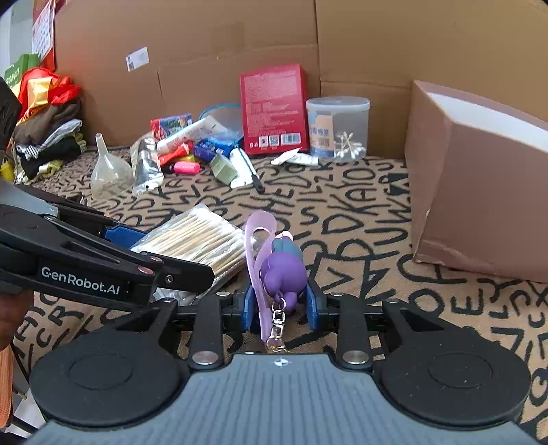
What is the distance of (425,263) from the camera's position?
0.185 m

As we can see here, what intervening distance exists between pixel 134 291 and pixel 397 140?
40.8 centimetres

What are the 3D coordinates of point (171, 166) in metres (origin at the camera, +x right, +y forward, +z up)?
(-0.178, 0.382, 0.089)

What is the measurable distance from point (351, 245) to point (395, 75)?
284 mm

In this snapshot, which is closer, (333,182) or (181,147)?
(333,182)

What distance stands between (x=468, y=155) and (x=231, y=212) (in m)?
0.225

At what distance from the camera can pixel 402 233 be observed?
220 millimetres

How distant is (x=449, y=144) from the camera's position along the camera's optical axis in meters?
0.127

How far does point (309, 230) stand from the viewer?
0.233 metres

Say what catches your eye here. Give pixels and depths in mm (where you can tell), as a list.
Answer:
- clear funnel (108, 168)
- lilac strap (259, 236)
- purple figure keychain (283, 270): 120 mm
- swab bag (202, 240): 175 mm

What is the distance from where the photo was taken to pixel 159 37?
38.0 cm

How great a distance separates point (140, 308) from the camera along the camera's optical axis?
84mm

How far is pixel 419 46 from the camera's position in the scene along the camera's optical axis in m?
0.270

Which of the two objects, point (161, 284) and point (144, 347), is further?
point (161, 284)

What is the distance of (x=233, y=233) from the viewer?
0.181 meters

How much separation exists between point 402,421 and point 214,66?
50.8 centimetres

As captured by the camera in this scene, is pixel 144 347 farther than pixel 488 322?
No

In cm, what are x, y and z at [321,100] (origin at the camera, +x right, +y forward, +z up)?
(5.9, 34.3, 17.7)
